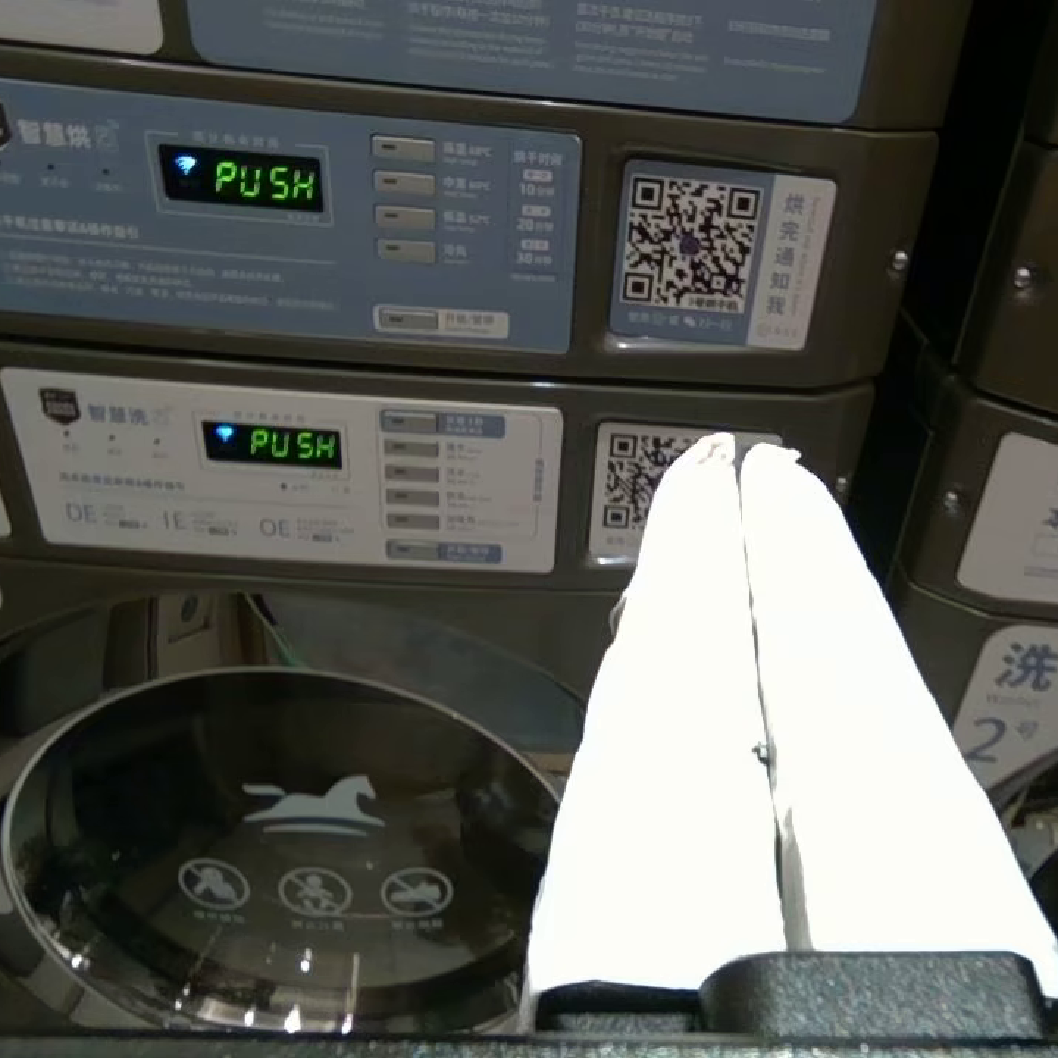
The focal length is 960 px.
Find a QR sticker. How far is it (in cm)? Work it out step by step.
Location: (689, 247)
Endpoints: (626, 238), (755, 251)
Apparent size = √((755 − 626)² + (251 − 238)²) = 130 px
Physical size ≈ 6.3 cm
Depth = focal length × physical size ÷ apparent size = 960 × 6.3 ÷ 130 = 46.5 cm
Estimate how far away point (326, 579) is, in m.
0.553
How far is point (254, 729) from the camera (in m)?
0.645
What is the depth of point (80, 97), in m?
0.410
